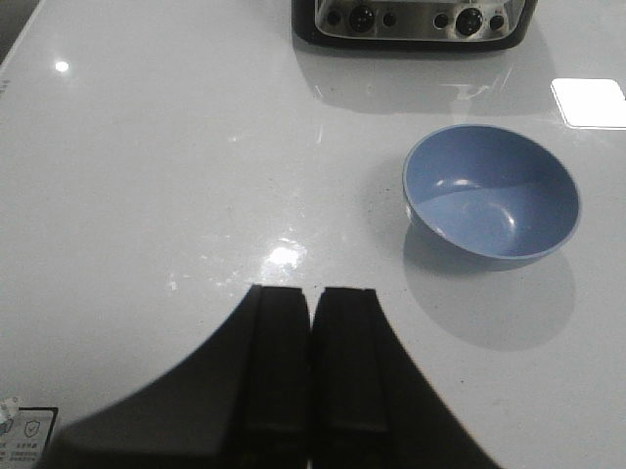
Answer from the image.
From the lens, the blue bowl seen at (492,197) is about 43 cm away.
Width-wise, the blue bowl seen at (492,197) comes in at 13 cm.
